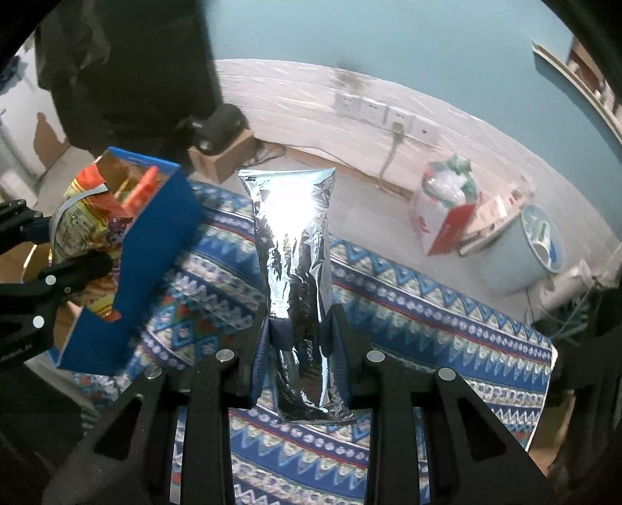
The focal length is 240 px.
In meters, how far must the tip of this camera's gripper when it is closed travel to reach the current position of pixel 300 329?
0.03

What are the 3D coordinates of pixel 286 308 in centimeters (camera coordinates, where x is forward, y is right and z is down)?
(10.4, -0.7, 2.5)

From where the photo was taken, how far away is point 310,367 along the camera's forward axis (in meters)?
0.10

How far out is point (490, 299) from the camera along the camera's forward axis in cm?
64.1

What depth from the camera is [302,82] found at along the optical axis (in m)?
0.65

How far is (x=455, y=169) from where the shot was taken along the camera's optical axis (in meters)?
0.55

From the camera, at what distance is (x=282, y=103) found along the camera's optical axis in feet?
2.48

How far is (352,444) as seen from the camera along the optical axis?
214 millimetres

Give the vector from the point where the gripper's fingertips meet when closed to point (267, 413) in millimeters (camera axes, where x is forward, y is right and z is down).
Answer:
(104, -42, 154)

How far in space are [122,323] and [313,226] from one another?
0.992ft

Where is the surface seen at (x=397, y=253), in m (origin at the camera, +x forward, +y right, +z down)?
(0.739, 0.313, 0.008)

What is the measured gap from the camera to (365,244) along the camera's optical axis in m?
0.76

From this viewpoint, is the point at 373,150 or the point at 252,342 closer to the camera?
the point at 252,342

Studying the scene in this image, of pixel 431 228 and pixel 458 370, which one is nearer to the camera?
pixel 458 370

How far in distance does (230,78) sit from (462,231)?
3.246ft

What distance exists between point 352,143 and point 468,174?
41.0 centimetres

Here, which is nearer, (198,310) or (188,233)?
(198,310)

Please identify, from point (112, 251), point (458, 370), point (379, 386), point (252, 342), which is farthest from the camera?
point (458, 370)

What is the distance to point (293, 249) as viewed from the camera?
0.11 metres

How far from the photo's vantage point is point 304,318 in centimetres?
10.4

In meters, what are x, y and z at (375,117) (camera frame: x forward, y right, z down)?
(0.645, 0.233, -0.422)

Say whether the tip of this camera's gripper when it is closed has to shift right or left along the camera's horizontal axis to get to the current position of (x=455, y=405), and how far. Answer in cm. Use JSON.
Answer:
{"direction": "right", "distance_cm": 4.2}

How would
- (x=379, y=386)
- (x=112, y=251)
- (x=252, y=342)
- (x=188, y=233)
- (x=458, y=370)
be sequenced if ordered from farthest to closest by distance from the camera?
1. (x=188, y=233)
2. (x=458, y=370)
3. (x=112, y=251)
4. (x=252, y=342)
5. (x=379, y=386)

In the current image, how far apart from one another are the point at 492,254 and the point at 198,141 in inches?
44.65

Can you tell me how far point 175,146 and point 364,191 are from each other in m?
0.75

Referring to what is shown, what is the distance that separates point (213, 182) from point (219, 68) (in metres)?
0.48

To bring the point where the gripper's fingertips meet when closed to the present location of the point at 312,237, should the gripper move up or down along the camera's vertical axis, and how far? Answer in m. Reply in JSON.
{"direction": "up", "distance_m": 0.043}
